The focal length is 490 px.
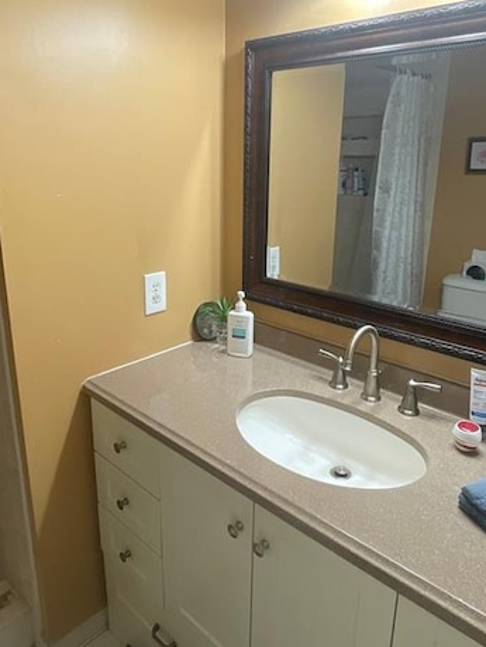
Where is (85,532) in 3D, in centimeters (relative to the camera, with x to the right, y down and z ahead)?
(-48, 62, 151)

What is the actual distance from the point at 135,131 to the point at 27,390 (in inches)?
29.2

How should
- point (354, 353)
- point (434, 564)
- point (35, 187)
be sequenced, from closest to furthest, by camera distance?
point (434, 564) → point (35, 187) → point (354, 353)

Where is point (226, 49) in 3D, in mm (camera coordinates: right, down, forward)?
(-55, -856, 1483)

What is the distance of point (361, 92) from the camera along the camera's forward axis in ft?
4.04

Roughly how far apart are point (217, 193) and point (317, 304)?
499mm

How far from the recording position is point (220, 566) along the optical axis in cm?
113

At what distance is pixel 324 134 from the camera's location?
1.33 metres

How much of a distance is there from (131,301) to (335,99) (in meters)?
0.80

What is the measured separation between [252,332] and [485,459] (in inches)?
28.7

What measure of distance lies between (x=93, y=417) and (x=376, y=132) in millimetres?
1073

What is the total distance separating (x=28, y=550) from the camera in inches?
56.7

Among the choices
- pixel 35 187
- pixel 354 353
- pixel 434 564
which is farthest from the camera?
pixel 354 353

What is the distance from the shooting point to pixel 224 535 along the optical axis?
109cm

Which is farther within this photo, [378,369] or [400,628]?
[378,369]

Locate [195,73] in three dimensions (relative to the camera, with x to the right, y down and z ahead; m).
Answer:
(-0.14, -0.75, 1.42)

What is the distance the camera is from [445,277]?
1188 mm

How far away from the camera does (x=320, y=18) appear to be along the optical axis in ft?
4.13

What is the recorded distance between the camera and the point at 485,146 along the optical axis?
1053mm

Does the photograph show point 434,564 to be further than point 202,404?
No

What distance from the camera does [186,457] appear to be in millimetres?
1091

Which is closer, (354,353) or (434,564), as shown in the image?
(434,564)

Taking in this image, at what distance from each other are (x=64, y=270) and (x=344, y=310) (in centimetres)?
76
